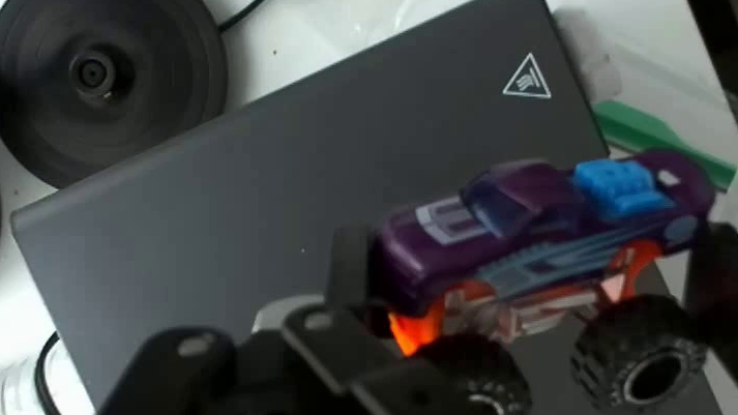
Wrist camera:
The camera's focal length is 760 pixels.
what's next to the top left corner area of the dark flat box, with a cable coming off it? a round black base
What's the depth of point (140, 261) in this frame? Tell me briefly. It's about 27.1 cm away.
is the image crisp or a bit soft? a bit soft and blurry
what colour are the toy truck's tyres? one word black
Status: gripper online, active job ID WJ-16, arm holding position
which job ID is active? WJ-16
